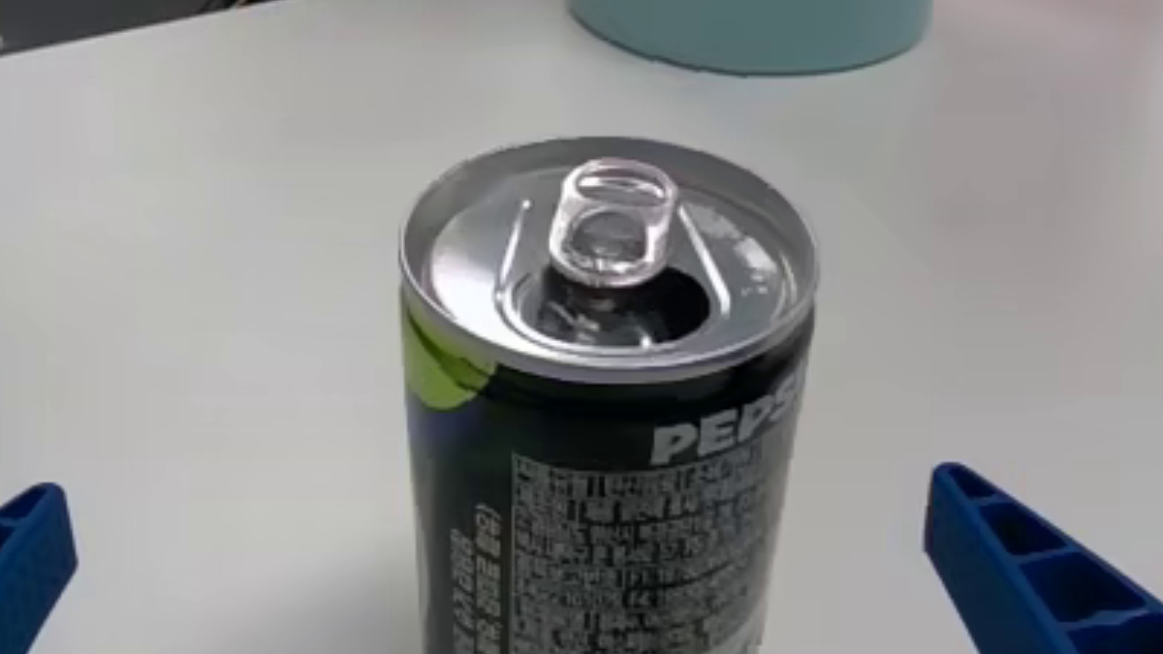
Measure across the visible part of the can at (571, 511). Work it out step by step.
Physical span ≈ 4.8 cm
Edge pixels: (417, 511), (780, 511)
Span in pixels = 780 - 417 = 363 px
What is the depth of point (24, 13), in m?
2.730
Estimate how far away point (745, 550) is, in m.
0.146
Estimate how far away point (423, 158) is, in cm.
37.0
